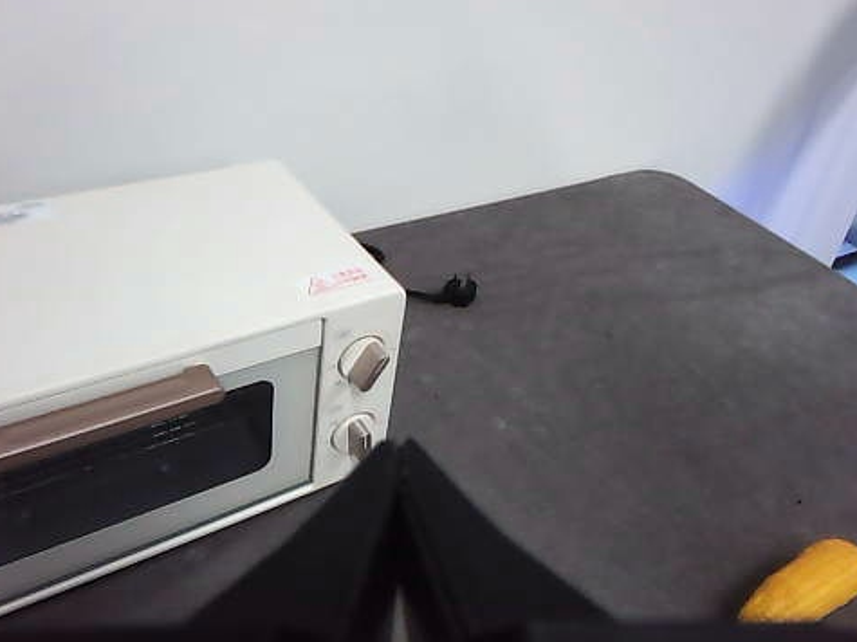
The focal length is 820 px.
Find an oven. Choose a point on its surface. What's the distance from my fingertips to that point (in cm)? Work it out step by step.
Where the fingertips would meet: at (396, 467), depth ≈ 13.3 cm
Oven: at (78, 392), depth ≈ 45.6 cm
Forward = object depth − fingertip depth = 45.6 − 13.3 = 32.3 cm
Right of the fingertips ≈ -17.7 cm
Down from the fingertips ≈ 2.3 cm
Straight-line distance = √(forward² + right² + down²) = √(32.3² + (-17.7)² + 2.3²) = 36.9 cm
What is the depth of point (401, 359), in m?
0.810
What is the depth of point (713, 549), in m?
0.661
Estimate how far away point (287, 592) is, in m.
0.084
